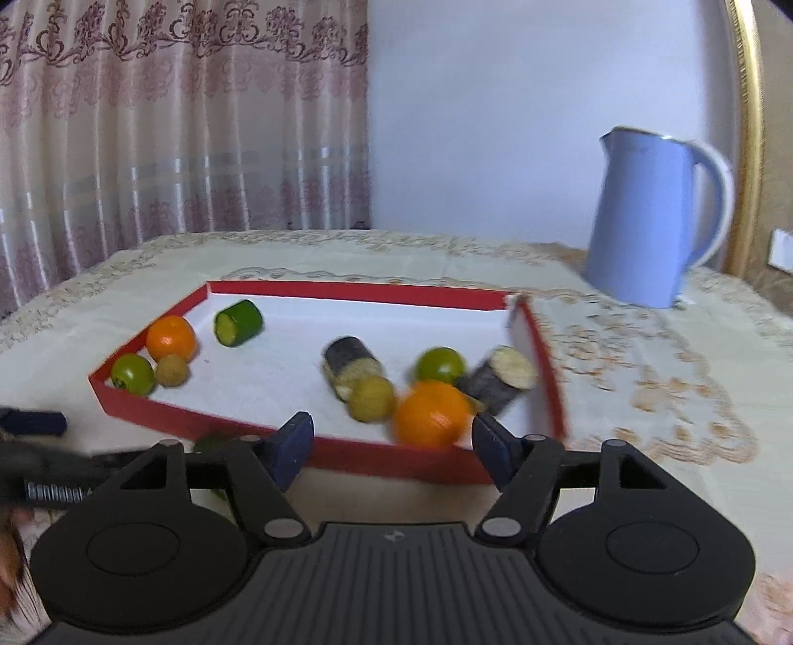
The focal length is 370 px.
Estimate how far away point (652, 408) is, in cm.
22.8
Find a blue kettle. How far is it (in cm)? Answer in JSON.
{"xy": [640, 256], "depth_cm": 38.5}
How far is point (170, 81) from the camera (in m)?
0.663
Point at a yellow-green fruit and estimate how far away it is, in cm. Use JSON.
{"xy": [372, 399], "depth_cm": 21.6}
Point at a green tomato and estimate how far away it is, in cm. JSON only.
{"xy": [133, 375], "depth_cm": 21.9}
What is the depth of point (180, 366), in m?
0.243
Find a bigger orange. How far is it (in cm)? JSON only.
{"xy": [169, 334], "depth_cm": 25.7}
